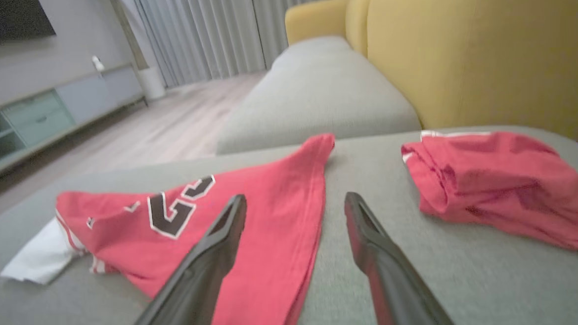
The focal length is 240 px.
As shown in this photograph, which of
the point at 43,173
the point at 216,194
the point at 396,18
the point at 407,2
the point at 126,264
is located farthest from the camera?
the point at 43,173

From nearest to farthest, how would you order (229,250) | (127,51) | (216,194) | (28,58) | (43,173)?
(229,250) < (216,194) < (43,173) < (28,58) < (127,51)

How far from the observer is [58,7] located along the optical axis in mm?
2348

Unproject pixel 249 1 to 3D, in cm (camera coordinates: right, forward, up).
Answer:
(-51.6, 331.2, 210.3)

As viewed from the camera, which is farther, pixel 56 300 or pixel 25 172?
pixel 25 172

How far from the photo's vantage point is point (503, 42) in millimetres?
431

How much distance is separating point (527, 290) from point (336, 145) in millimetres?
295

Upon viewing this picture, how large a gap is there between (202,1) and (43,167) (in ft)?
9.093

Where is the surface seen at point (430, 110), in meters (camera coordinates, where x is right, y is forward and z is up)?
(0.343, 0.593, 0.126)

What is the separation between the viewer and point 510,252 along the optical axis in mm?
192

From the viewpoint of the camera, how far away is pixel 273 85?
3.183 feet

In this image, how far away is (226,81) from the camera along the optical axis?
344.4 centimetres

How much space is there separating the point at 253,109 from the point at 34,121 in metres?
2.027

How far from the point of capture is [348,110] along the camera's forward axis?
0.635 metres

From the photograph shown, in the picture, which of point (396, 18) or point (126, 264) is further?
point (396, 18)

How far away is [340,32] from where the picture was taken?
2.565 meters

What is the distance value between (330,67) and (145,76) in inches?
113.53

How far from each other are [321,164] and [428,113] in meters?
0.422

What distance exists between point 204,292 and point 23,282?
14.37 inches

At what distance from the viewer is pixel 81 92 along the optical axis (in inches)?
84.13

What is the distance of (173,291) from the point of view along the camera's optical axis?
62 mm

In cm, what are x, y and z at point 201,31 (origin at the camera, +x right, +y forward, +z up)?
(-122.7, 354.1, 183.7)

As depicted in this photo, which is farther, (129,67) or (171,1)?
(171,1)
